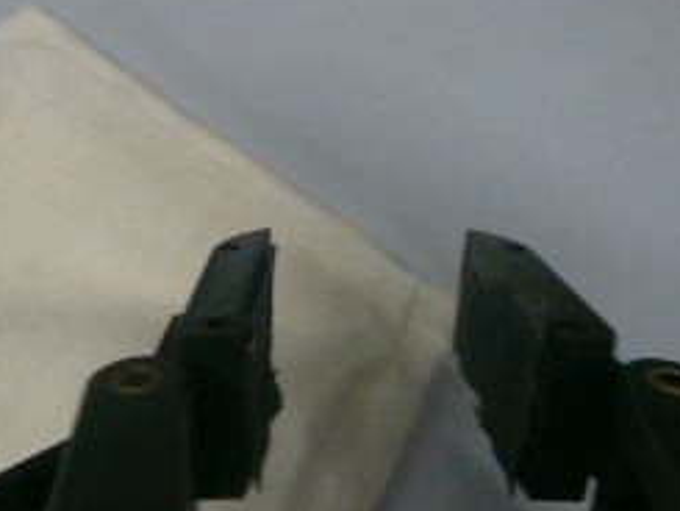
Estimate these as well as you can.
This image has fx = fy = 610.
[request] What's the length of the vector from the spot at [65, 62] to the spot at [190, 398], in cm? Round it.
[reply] 13
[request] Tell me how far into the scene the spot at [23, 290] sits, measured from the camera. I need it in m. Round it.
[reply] 0.14
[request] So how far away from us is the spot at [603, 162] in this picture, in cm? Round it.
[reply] 16
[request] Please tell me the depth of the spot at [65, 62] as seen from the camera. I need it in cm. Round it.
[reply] 17
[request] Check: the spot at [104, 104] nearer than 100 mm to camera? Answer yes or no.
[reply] No.
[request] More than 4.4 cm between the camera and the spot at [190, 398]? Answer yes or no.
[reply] Yes.
